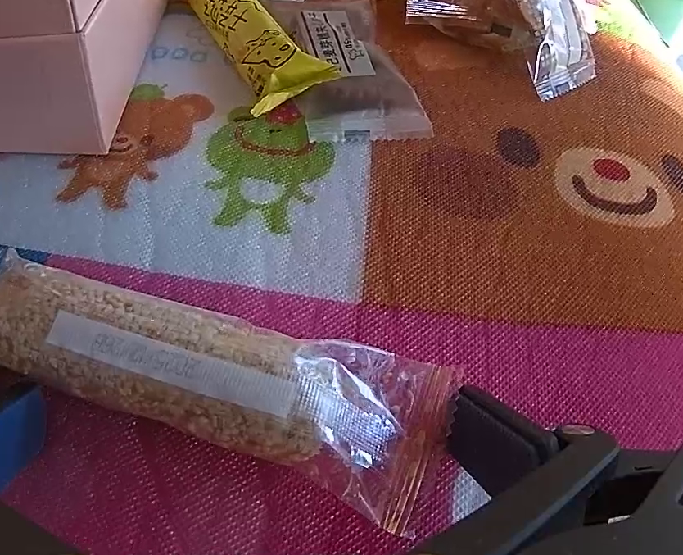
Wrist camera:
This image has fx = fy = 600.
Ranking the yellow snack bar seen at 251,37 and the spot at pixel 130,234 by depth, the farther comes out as the yellow snack bar seen at 251,37.
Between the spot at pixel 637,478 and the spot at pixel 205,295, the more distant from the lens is the spot at pixel 205,295.
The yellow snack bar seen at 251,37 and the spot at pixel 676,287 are 7.3in apart.
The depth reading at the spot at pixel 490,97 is 9.8in.
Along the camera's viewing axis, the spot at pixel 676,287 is 7.6in out.
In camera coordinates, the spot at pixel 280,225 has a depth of 7.7in.
